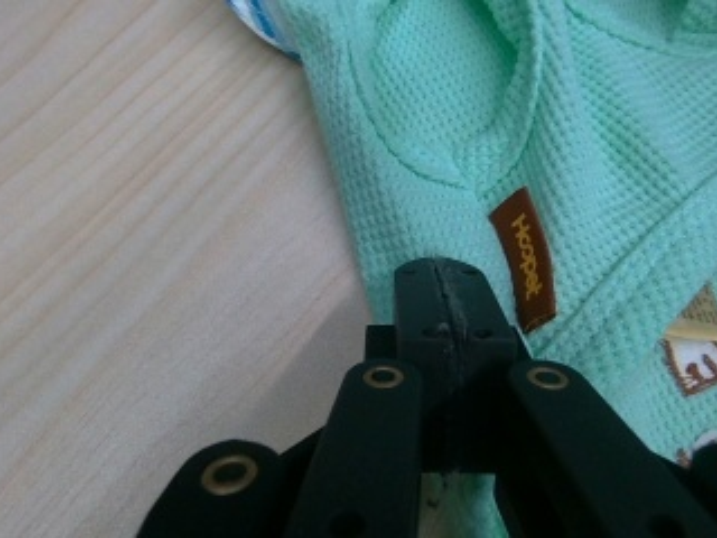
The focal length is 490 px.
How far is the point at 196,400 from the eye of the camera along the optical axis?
108 millimetres

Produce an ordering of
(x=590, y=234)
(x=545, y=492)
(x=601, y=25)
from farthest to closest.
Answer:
(x=601, y=25)
(x=590, y=234)
(x=545, y=492)

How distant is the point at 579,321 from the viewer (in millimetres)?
86

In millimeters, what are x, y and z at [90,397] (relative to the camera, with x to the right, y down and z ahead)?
(-58, 28, 109)

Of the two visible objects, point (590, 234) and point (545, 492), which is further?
point (590, 234)

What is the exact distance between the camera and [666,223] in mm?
88

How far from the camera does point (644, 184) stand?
9.3cm

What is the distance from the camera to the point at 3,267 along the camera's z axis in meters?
0.119

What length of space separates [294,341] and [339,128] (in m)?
0.054

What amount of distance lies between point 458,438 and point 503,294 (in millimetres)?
30

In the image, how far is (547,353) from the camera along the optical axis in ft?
0.283

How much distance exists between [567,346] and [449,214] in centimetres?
3.4

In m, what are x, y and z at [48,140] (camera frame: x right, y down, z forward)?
(-0.080, -0.034, 0.130)

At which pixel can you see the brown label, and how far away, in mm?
(523, 256), 93 mm

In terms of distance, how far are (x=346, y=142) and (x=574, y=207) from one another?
58mm

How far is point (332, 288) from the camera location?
116 millimetres

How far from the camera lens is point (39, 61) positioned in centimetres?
13.9
